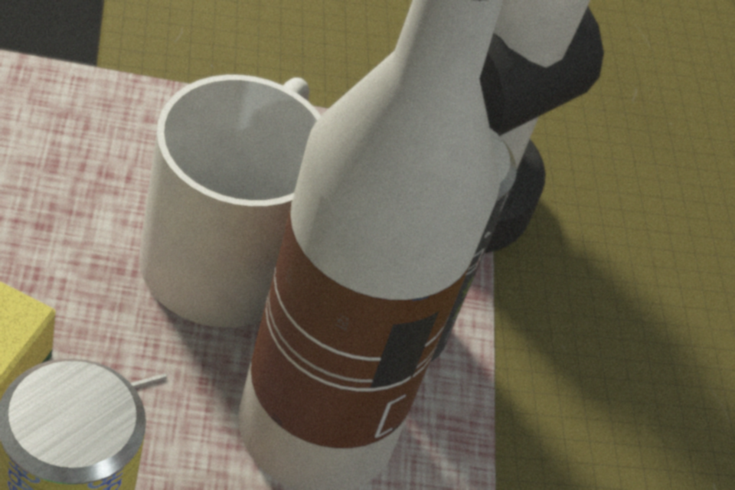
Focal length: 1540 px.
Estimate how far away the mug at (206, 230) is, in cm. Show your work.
Actual span ≈ 12.2 cm
Edge pixels: (181, 316), (251, 77)
Apparent span = √((251 - 181)² + (316 - 77)²) = 249 px
Depth = focal length × actual span / apparent span = 1540 × 12.2 / 249 = 75.5 cm
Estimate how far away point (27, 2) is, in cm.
199.3
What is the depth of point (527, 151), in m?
0.825
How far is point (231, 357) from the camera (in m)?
0.743
